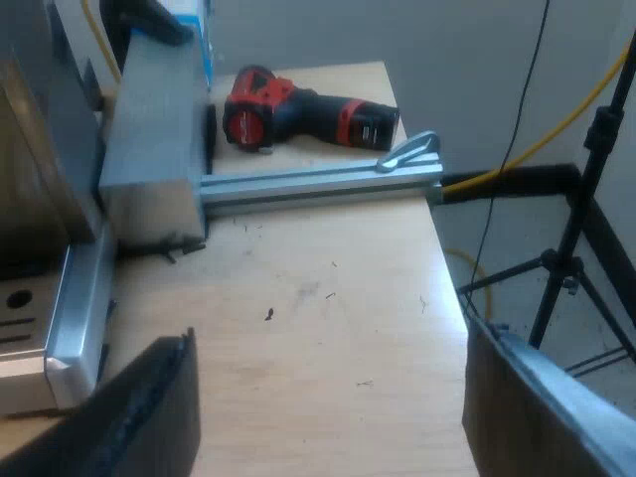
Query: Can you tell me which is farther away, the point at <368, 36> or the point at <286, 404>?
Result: The point at <368, 36>.
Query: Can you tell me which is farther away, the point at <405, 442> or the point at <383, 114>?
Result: The point at <383, 114>.
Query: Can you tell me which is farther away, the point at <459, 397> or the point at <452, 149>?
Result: The point at <452, 149>.
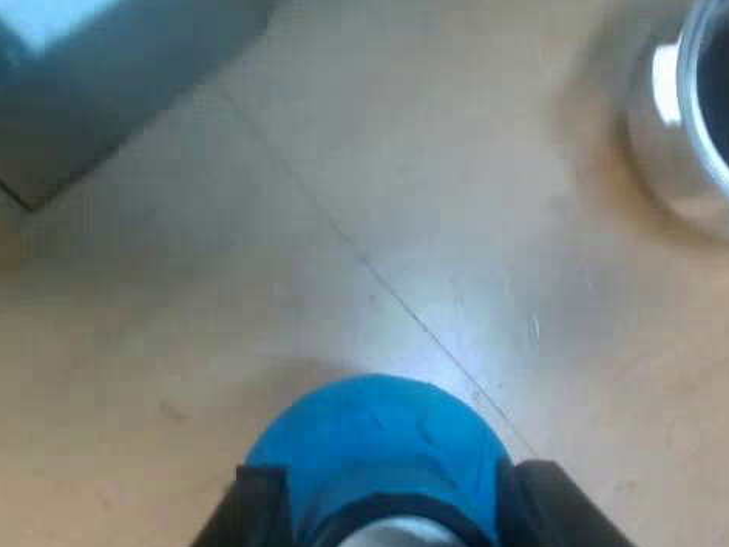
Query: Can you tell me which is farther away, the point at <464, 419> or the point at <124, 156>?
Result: The point at <124, 156>.
